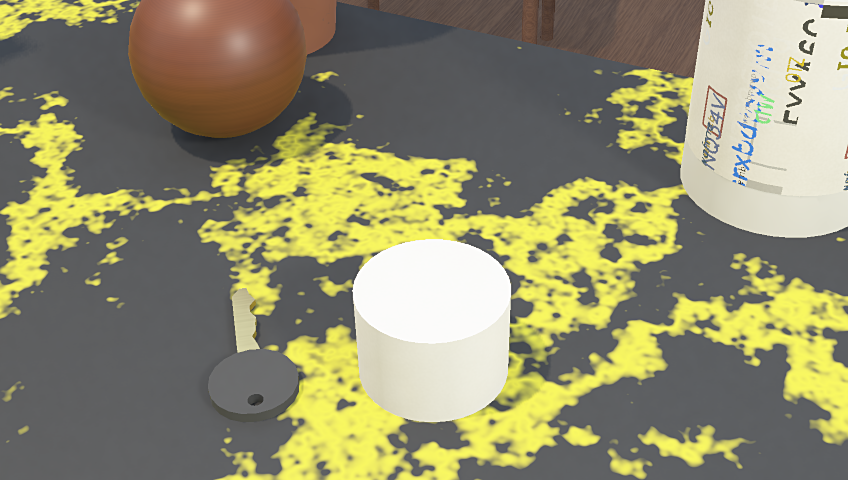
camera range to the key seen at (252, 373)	28.0 cm
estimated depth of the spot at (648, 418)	27.0 cm
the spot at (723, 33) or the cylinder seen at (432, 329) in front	The cylinder seen at (432, 329)
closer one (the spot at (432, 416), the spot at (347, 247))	The spot at (432, 416)
